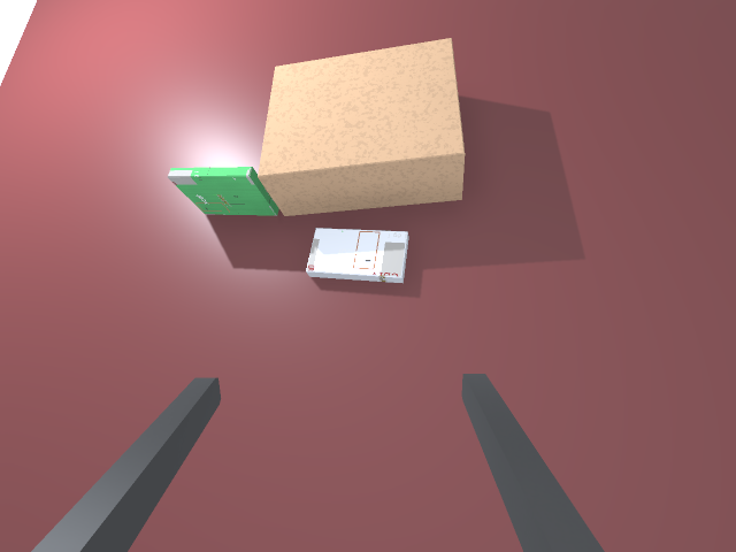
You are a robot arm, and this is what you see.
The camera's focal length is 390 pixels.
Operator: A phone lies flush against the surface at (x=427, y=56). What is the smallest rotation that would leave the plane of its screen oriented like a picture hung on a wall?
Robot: ~90 degrees.
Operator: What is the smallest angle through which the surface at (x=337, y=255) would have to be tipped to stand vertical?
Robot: ~90 degrees.
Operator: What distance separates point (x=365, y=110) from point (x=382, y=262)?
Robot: ~12.7cm.
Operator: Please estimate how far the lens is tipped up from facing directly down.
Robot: ~26 degrees.
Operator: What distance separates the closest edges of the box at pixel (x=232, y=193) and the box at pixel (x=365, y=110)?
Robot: ~0.6cm.
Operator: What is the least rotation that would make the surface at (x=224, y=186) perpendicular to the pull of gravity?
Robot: ~90 degrees.
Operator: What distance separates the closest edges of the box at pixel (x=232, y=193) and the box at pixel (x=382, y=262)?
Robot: ~4.9cm.
